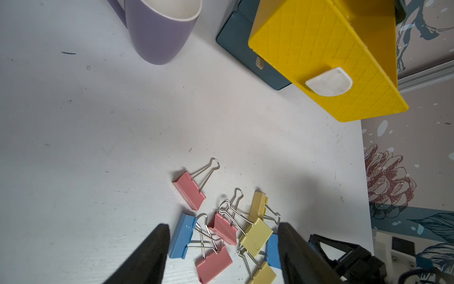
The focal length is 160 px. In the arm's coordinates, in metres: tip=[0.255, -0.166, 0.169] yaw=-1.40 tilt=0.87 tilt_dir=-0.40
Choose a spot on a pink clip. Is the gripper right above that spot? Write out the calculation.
Pink clip: pixel (220, 225)
Spot straight below the gripper: (164, 199)
Gap right in the picture ≈ 0.084 m
Gap up in the picture ≈ -0.040 m
Picture right, in the arm's axes = (cos(yaw), sin(yaw)) = (cos(-1.40), sin(-1.40)) = (0.170, -0.985)
Picture up, in the arm's axes = (-sin(yaw), cos(yaw)) = (0.985, 0.170)
Move = gap right × picture right + gap up × picture up = 0.084 × (0.170, -0.985) + (-0.040) × (0.985, 0.170) = (-0.025, -0.090) m
New position = tip + move = (0.255, -0.166) + (-0.025, -0.090) = (0.230, -0.256) m
Distance to move = √((-0.025)² + (-0.090)²) = 0.093 m
Lined up (within 0.02 m)? 0.093 ≥ 0.02, so no
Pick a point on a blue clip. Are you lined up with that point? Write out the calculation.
Blue clip: pixel (182, 237)
Spot straight below the gripper: (164, 199)
Gap right in the picture ≈ 0.024 m
Gap up in the picture ≈ -0.047 m
Picture right, in the arm's axes = (cos(yaw), sin(yaw)) = (cos(-1.40), sin(-1.40)) = (0.170, -0.985)
Picture up, in the arm's axes = (-sin(yaw), cos(yaw)) = (0.985, 0.170)
Move = gap right × picture right + gap up × picture up = 0.024 × (0.170, -0.985) + (-0.047) × (0.985, 0.170) = (-0.042, -0.032) m
New position = tip + move = (0.255, -0.166) + (-0.042, -0.032) = (0.213, -0.198) m
Distance to move = √((-0.042)² + (-0.032)²) = 0.053 m
Lined up (within 0.02 m)? 0.053 ≥ 0.02, so no
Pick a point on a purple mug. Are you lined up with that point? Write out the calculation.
Purple mug: pixel (159, 22)
Spot straight below the gripper: (164, 199)
Gap right in the picture ≈ -0.039 m
Gap up in the picture ≈ 0.179 m
Picture right, in the arm's axes = (cos(yaw), sin(yaw)) = (cos(-1.40), sin(-1.40)) = (0.170, -0.985)
Picture up, in the arm's axes = (-sin(yaw), cos(yaw)) = (0.985, 0.170)
Move = gap right × picture right + gap up × picture up = -0.039 × (0.170, -0.985) + 0.179 × (0.985, 0.170) = (0.170, 0.069) m
New position = tip + move = (0.255, -0.166) + (0.170, 0.069) = (0.425, -0.097) m
Distance to move = √(0.170² + 0.069²) = 0.183 m
Lined up (within 0.02 m)? 0.183 ≥ 0.02, so no
